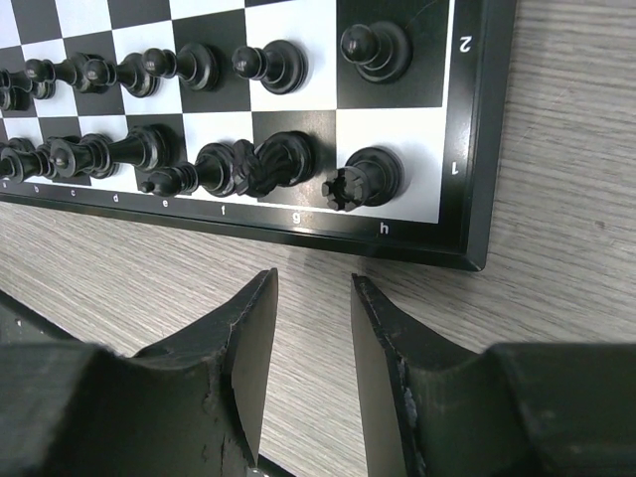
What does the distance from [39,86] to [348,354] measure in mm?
181

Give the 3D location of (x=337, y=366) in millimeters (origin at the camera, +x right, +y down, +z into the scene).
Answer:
(8, 55, 168)

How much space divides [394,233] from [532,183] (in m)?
0.043

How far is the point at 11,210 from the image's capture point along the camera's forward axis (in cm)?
25.5

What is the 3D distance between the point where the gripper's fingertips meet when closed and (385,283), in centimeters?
2.8

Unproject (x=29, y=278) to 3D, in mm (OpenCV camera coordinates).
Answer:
(-203, 29, 269)

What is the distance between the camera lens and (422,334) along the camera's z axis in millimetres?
88

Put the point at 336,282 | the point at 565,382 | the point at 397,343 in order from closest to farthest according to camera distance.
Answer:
the point at 565,382, the point at 397,343, the point at 336,282

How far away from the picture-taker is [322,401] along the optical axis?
0.178 metres

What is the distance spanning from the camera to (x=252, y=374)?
0.101 meters

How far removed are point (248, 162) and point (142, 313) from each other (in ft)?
0.504

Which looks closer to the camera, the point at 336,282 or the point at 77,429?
the point at 77,429

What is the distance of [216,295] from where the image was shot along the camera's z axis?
0.622ft

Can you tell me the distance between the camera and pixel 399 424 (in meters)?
0.061

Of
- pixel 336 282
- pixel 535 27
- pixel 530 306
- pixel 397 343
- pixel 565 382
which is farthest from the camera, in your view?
pixel 336 282

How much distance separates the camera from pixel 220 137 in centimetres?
14.1

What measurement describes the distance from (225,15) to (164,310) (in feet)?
0.494

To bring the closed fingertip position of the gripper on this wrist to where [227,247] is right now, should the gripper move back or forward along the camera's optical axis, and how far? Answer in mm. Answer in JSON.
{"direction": "forward", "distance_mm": 28}

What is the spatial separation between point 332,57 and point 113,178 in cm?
11.6

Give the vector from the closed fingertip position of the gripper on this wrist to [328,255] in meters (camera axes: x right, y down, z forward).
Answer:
(0.006, -0.011, 0.005)

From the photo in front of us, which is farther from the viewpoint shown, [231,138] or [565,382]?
[231,138]

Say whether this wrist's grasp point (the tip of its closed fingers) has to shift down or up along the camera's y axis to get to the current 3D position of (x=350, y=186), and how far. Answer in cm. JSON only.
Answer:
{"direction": "up", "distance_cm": 3.2}

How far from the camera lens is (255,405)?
105 mm

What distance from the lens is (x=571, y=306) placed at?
0.120 m

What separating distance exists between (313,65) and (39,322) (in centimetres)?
28.6

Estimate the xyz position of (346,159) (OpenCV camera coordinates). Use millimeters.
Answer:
(8, -25, 122)

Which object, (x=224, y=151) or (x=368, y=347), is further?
(x=224, y=151)
